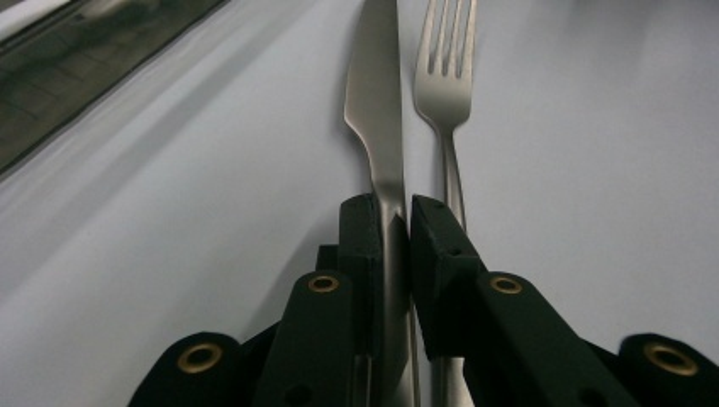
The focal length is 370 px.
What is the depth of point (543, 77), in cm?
16.3
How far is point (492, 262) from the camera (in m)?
0.117
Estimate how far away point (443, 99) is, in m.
0.146
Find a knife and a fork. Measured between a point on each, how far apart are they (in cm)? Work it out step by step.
Knife: at (373, 102), depth ≈ 12.9 cm
Fork: at (443, 77), depth ≈ 15.0 cm
Gap in the image plane ≈ 3.3 cm
Depth gap = 15.0 - 12.9 = 2.1 cm
Straight-line distance = √(gap in the image plane² + depth gap²) = √(3.3² + 2.1²) = 3.9 cm
